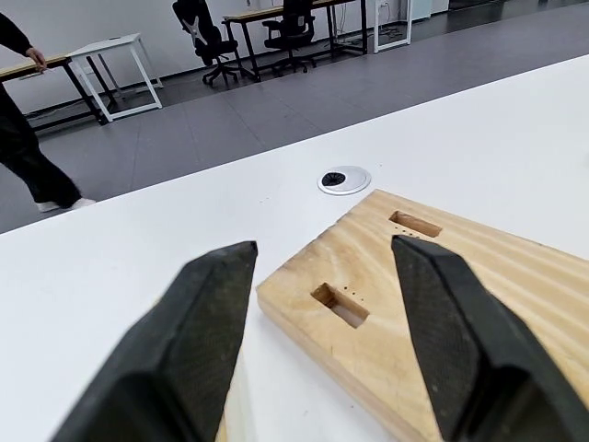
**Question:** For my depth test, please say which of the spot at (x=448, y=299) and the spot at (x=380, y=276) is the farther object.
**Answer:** spot at (x=380, y=276)

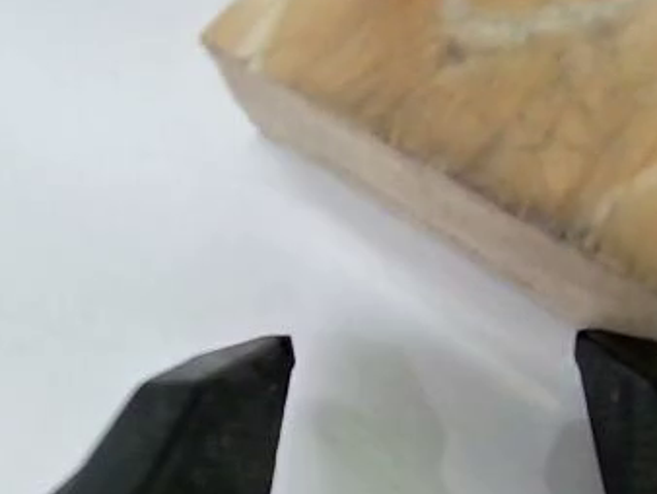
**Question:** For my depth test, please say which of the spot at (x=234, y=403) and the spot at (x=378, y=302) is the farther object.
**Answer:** spot at (x=378, y=302)

